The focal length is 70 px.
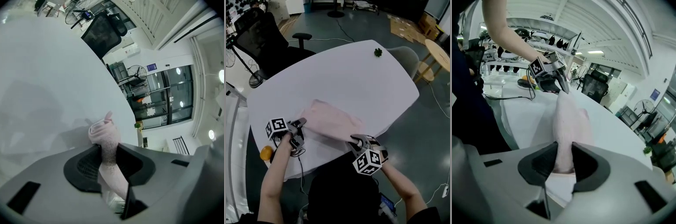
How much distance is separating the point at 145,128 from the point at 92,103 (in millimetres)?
5026

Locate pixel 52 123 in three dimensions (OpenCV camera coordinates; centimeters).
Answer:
(-9.6, 1.9, 8.3)

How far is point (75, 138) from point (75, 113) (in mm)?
54

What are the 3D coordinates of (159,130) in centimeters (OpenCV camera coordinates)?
(315.0, 117.7, 378.3)

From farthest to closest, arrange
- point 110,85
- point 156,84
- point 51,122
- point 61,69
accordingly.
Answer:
point 156,84 → point 110,85 → point 61,69 → point 51,122

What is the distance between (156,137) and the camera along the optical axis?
4.085 meters

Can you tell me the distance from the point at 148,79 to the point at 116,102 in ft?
11.581

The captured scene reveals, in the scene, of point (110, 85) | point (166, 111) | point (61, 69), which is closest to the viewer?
point (61, 69)

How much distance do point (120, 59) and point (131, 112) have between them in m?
2.704

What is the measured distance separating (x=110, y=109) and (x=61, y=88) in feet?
0.684

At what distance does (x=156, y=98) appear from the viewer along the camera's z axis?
3.332 meters

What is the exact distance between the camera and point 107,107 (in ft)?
0.883

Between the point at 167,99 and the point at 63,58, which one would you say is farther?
the point at 167,99

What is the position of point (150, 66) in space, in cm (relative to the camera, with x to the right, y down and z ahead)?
(178.6, -206.1, 247.7)

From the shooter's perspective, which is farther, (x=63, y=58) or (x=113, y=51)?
(x=113, y=51)

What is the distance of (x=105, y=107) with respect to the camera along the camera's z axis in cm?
25.2

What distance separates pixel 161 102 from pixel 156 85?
40.72 inches

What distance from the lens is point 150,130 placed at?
4.047 m

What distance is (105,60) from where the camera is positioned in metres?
2.401

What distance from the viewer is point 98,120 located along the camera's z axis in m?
0.196

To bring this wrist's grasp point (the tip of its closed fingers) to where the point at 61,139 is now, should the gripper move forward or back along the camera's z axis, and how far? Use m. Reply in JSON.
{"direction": "back", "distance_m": 0.021}

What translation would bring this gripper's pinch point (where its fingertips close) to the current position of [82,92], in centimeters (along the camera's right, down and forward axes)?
(-7.7, -10.6, 5.1)

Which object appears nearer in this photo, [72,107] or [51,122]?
[51,122]

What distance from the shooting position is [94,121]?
0.178 meters

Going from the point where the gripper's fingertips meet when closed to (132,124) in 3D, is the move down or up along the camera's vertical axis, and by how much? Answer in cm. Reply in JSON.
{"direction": "down", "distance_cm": 7.0}

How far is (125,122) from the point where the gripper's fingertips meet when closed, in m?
0.341

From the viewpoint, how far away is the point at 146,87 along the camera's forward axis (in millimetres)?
3028
